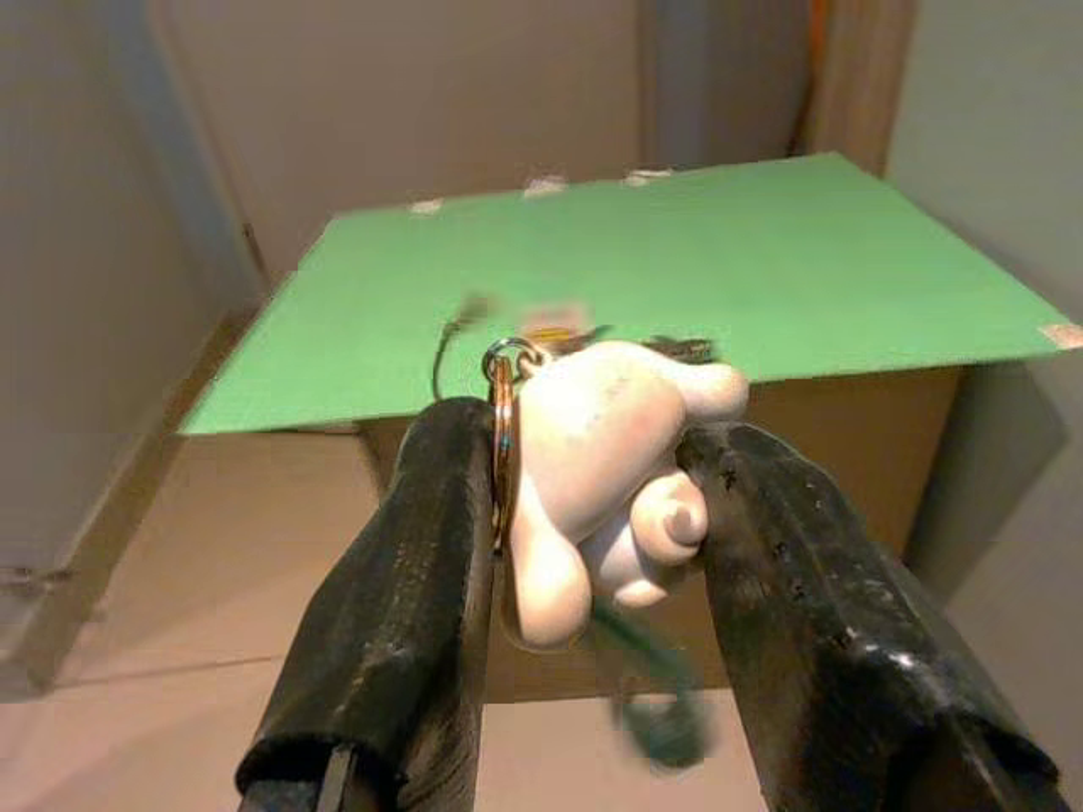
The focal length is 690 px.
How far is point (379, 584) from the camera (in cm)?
6.2
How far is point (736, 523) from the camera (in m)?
0.081
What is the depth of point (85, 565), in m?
0.993
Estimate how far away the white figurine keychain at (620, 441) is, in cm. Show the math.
Actual size ~ 3.8 cm
Edge pixels: (612, 343), (636, 606)
Size in pixels = sqrt((636 - 612)**2 + (606 - 343)**2) = 264 px
Depth = focal length * actual size / size in pixels = 690 * 3.8 / 264 = 9.9 cm
